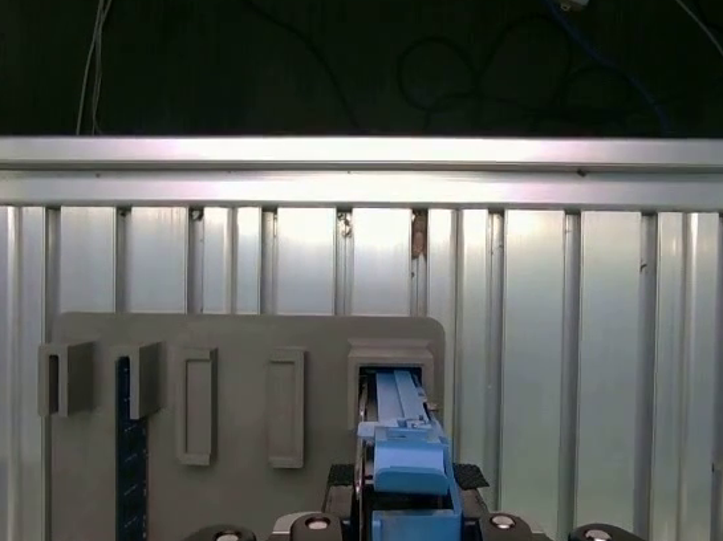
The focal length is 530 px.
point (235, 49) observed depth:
44 inches.
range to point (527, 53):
43 inches.
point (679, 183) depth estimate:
11 inches.
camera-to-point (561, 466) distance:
11 inches.
